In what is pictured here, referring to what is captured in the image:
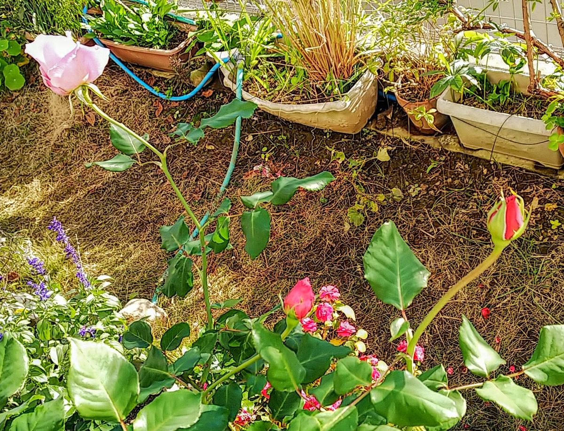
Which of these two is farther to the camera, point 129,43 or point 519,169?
point 129,43

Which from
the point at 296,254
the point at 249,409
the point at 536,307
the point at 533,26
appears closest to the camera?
the point at 249,409

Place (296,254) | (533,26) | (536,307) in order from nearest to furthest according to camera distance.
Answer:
(536,307) → (296,254) → (533,26)

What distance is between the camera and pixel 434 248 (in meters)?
1.91

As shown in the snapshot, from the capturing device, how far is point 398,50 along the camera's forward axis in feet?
6.59

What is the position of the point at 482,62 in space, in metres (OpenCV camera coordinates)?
(0.67, -0.51, 1.95)

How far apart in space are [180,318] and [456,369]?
0.91 metres

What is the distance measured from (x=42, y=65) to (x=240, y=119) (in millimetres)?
1541

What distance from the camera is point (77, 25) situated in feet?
8.77

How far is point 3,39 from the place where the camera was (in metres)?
2.83

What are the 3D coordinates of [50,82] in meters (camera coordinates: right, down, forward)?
(-0.34, -0.19, 0.85)

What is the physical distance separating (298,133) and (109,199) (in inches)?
32.9

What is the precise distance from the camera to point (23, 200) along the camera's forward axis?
8.32ft

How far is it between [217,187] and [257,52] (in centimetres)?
54

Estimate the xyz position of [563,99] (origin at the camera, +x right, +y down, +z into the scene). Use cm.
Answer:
(77, -32, 160)

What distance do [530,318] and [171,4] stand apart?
1869 mm

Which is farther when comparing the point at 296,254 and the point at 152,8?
the point at 152,8

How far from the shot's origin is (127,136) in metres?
0.96

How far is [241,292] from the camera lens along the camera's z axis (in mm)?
2016

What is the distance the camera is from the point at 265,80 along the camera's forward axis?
2.22 meters

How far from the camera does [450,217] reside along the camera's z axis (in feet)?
6.37

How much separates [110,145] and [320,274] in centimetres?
123

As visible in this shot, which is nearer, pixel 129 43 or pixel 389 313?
pixel 389 313
